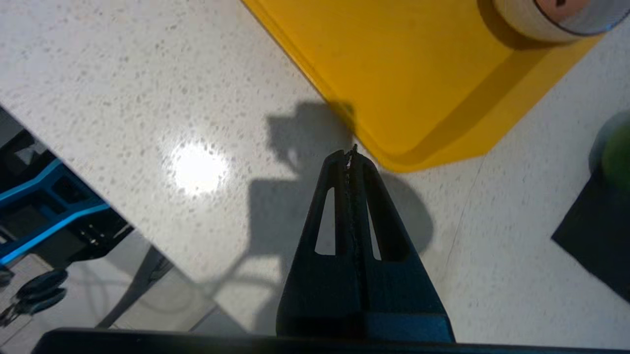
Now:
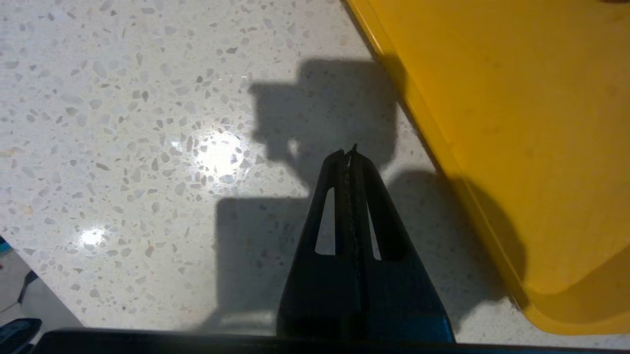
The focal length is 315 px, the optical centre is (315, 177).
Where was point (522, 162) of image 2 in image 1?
[364, 71]
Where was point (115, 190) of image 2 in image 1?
[116, 117]
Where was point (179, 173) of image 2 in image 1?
[153, 102]
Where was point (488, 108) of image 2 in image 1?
[334, 41]
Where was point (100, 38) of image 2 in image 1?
[95, 29]
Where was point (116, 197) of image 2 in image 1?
[118, 121]
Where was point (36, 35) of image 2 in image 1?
[59, 32]
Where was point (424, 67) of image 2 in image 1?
[288, 22]
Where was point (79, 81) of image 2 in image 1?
[87, 55]
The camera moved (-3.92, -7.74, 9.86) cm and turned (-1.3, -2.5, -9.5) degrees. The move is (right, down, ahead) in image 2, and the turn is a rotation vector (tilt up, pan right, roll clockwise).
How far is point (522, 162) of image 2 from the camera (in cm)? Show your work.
In image 1: (364, 71)
Lens distortion: small
With the camera's turn undone = (364, 71) rotated by (1.3, 2.5, 9.5) degrees = (396, 73)
Shift in x = 396 - 522 = -126 px
Pixels from centre = 396 - 315 = 81 px
Depth = (focal length * move right - pixels from centre * move ahead) / shift = (315 * (-3.92) - 81 * 9.86) / (-126) = (-1234.8 - 798.66) / (-126) = -2033.46 / (-126) = 16.1 cm
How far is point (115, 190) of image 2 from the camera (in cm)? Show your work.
In image 1: (116, 117)
Lens distortion: small
With the camera's turn undone = (116, 117) rotated by (1.3, 2.5, 9.5) degrees = (146, 81)
Shift in y = 81 - 190 = -109 px
Pixels from centre = 81 - 177 = -96 px
Depth = (focal length * move down - pixels from centre * move ahead) / shift = (315 * (-7.74) - (-96) * 9.86) / (-109) = (-2438.1 - (-946.56)) / (-109) = -1491.54 / (-109) = 13.7 cm
